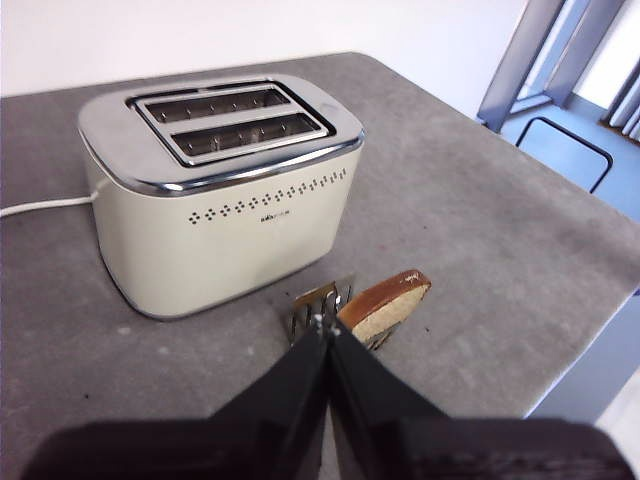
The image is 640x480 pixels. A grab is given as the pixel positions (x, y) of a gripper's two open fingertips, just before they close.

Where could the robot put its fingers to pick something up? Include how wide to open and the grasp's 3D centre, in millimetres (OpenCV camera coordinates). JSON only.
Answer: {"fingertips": [[343, 282], [413, 340]], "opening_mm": 71, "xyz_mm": [39, 54, 353]}

